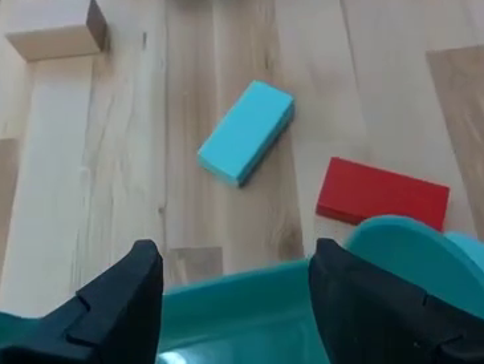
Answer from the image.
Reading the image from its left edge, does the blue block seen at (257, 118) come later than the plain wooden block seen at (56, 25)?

yes

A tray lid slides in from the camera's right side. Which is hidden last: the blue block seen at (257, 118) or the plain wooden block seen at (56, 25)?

the plain wooden block

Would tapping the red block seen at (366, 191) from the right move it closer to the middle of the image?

yes

